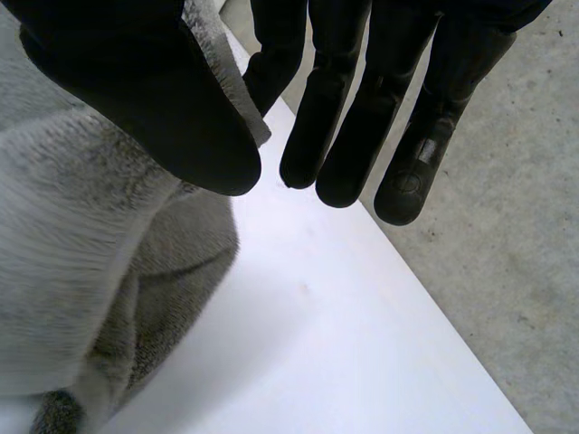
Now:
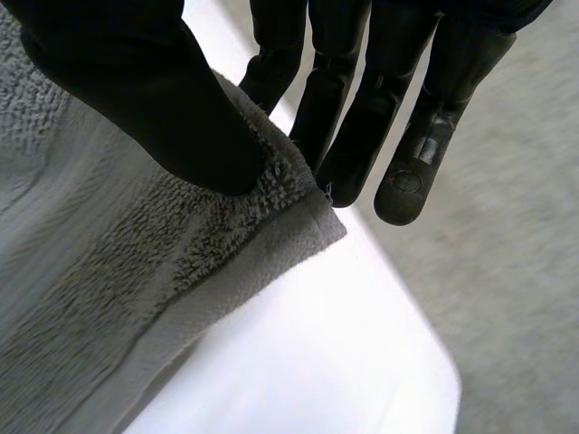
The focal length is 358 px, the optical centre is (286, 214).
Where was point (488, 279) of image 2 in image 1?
out of view
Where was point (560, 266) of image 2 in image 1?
out of view
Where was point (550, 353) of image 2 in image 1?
out of view
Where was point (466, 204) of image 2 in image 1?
[544, 285]
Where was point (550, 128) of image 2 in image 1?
out of view
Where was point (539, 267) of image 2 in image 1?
out of view
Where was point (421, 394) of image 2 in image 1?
out of view
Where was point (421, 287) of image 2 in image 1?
[504, 370]
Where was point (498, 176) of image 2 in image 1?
[575, 257]
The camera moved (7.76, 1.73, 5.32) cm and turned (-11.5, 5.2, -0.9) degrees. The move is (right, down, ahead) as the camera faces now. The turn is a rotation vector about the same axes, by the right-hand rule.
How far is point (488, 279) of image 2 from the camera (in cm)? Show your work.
Same point in image 1: out of view, so can't triangulate
Estimated depth ≈ 58.4 cm
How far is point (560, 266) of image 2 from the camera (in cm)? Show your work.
Same point in image 1: out of view, so can't triangulate
Estimated depth ≈ 52.9 cm
